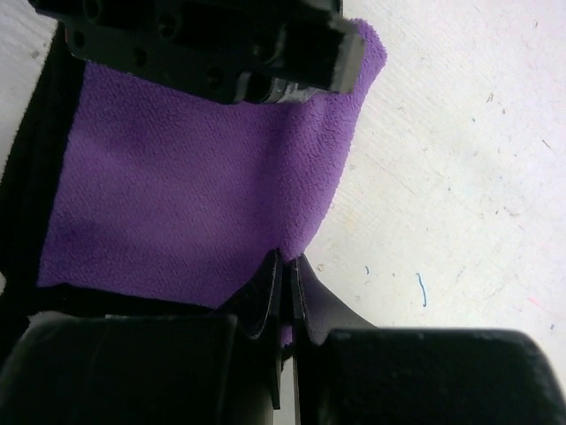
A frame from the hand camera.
Depth to point (44, 240), please. Use inches. Reply in plain English.
Point (44, 240) sits about 6.0 inches away.
If you measured from the camera, how much farther would point (103, 302) be than point (182, 48)? Use inches. Reply in plain English.
Just about 3.8 inches.
Can you tell me whether point (160, 27) or point (209, 263) is closer to the camera? Reply in plain English.
I'd say point (160, 27).
